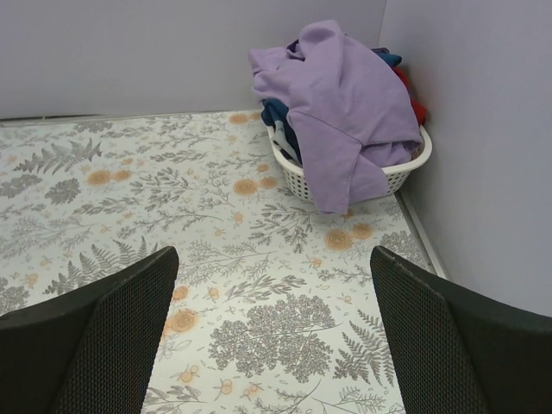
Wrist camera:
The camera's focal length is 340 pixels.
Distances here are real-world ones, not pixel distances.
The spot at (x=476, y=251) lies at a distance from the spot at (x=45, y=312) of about 474 mm.
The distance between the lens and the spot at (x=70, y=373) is 73 mm.
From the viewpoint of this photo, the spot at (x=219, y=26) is 633 mm away.
